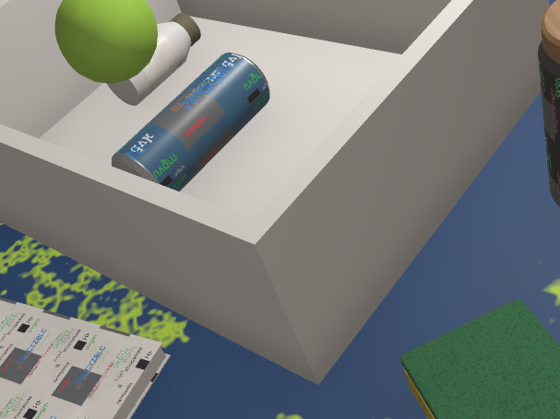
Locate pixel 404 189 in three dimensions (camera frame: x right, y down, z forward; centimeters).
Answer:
(7.3, -1.2, 47.6)

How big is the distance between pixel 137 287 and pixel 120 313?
2.1cm

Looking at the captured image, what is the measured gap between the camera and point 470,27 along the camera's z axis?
48.4cm

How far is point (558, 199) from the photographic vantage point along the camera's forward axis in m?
0.49

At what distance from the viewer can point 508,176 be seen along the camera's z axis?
0.54 metres

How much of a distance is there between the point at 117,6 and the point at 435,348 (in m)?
0.37

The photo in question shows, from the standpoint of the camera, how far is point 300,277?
42.0 cm

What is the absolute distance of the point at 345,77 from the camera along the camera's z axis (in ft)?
2.18

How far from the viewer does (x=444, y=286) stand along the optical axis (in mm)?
487

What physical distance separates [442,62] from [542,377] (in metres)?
0.18

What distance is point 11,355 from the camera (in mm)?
529

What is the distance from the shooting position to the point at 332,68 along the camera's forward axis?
67.8 centimetres

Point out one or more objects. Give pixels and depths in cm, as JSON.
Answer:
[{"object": "bottle", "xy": [162, 61], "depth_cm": 71.5}, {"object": "can", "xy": [196, 123], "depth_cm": 59.9}]

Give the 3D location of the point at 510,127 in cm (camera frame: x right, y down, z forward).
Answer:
(16.0, -5.7, 56.4)

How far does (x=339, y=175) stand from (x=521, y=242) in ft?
0.46
